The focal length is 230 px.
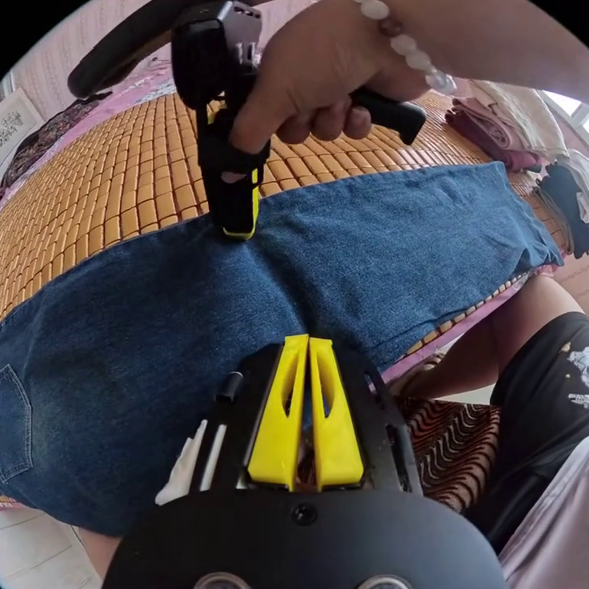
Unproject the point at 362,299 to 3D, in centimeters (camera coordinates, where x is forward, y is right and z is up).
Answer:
(20.7, 6.4, -0.4)

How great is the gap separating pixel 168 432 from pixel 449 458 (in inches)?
13.44

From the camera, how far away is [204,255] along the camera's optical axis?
215 mm

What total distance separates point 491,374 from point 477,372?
0.037 metres

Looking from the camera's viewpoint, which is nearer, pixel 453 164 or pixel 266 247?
pixel 266 247

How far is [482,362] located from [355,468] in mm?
527

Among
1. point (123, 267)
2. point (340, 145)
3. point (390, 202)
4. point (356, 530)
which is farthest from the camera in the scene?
point (340, 145)

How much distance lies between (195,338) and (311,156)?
0.310m

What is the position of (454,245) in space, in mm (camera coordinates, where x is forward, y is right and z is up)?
(262, 216, 77)

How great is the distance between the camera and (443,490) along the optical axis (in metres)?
0.163

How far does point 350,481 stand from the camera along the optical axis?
0.163 ft

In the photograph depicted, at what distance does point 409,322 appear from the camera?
0.206 m

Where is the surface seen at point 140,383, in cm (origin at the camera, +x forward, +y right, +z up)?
(16.1, -13.7, -7.1)

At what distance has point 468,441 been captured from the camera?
0.657 ft

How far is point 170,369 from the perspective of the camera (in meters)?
0.169

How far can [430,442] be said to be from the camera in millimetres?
259

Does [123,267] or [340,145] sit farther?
[340,145]

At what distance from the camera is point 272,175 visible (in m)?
0.293

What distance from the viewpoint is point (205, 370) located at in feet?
0.562

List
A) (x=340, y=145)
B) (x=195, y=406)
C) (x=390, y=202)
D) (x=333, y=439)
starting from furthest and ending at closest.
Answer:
(x=340, y=145), (x=390, y=202), (x=195, y=406), (x=333, y=439)

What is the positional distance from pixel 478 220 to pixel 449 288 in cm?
19.3

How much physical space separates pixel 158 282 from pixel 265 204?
0.144m

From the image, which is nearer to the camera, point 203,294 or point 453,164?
point 203,294
